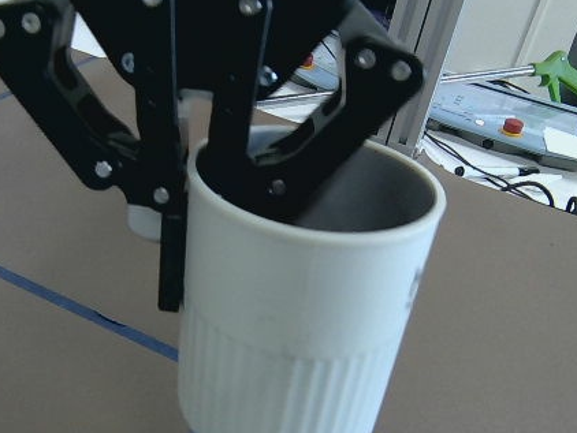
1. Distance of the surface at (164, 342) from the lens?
41.9 centimeters
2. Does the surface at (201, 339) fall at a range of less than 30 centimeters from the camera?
yes
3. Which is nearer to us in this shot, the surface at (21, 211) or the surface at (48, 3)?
the surface at (48, 3)
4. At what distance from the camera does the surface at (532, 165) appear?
99.5 centimeters
